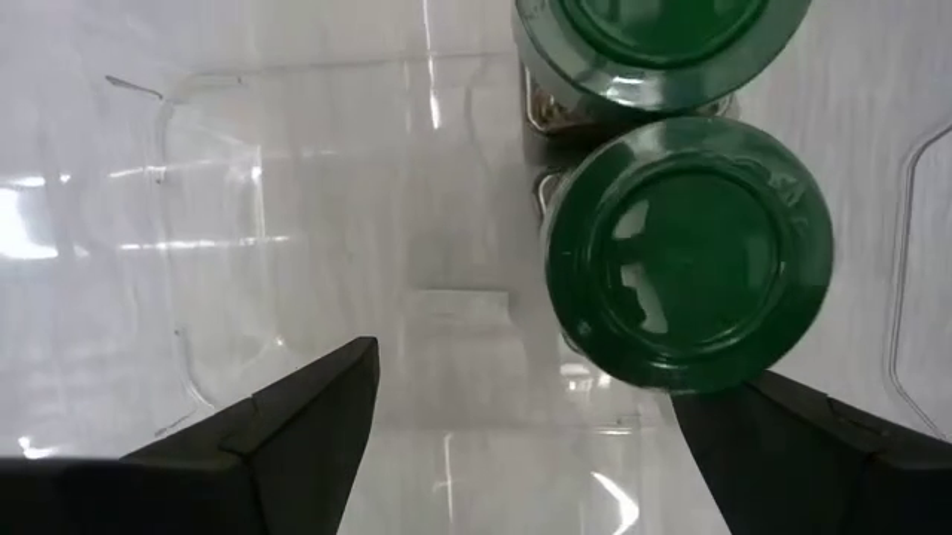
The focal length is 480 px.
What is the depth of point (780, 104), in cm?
17.1
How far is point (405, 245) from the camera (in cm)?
18.9
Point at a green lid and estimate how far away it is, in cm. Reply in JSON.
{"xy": [689, 254], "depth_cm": 6.9}
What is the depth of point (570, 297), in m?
0.071
